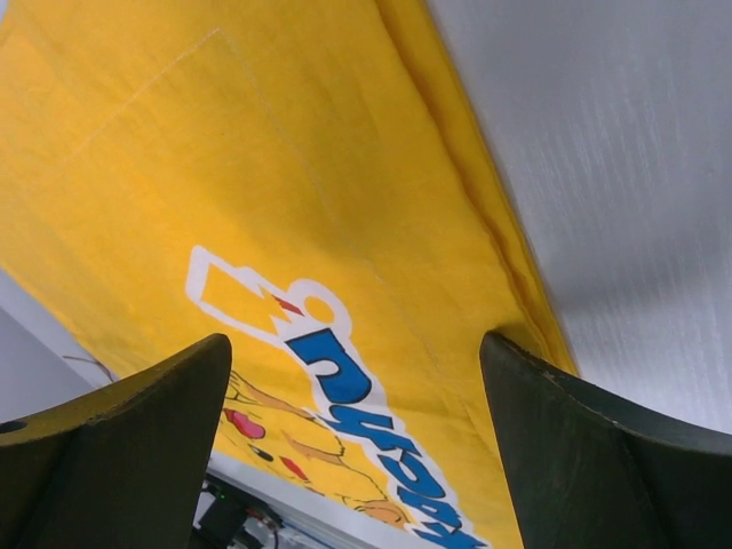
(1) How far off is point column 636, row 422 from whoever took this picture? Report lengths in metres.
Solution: Around 0.077 metres.
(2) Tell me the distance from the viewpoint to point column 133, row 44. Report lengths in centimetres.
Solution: Around 13.4 centimetres.
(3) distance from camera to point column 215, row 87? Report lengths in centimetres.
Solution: Around 12.8 centimetres.
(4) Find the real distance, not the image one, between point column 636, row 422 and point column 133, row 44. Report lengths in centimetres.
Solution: Around 16.2 centimetres.
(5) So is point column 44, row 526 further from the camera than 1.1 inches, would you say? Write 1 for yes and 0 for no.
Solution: 1
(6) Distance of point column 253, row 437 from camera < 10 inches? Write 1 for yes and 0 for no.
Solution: 0
